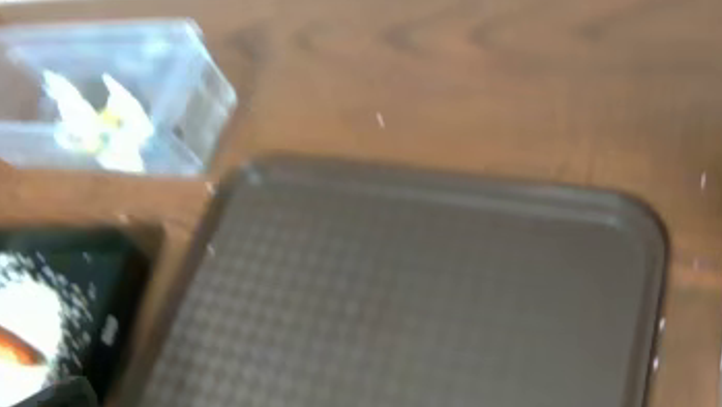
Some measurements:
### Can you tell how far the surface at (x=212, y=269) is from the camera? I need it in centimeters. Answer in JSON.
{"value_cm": 63.2}

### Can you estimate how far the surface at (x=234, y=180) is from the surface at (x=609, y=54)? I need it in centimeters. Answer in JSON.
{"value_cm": 37.2}

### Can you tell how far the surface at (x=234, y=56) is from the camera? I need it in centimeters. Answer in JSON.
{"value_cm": 77.3}

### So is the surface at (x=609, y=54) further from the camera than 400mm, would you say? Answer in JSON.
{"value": true}

